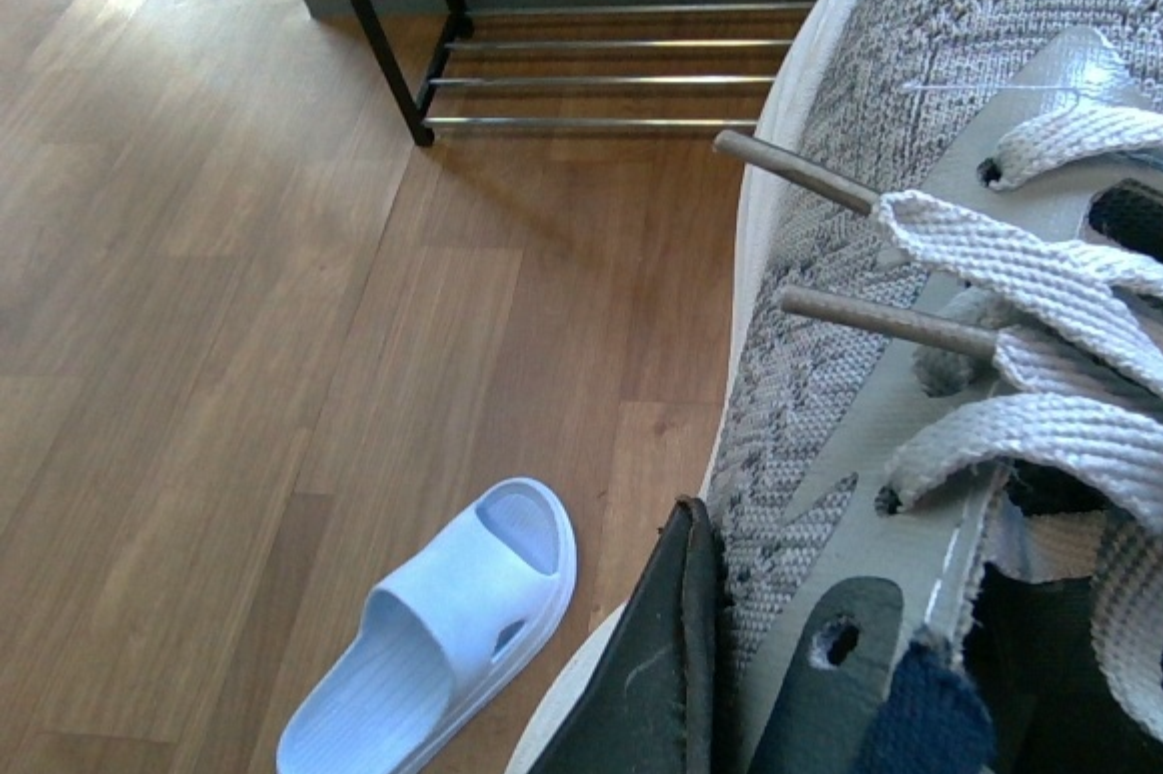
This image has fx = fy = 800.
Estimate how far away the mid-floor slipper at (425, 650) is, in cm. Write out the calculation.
Physical size ~ 10.4 cm
Endpoints: (371, 595), (480, 707)
Size in pixels = sqrt((480 - 371)**2 + (707 - 595)**2) = 156 px
Distance = focal length * physical size / size in pixels = 800 * 10.4 / 156 = 53.3 cm
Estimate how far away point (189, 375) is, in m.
0.717
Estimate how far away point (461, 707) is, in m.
0.506
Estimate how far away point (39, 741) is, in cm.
56.3
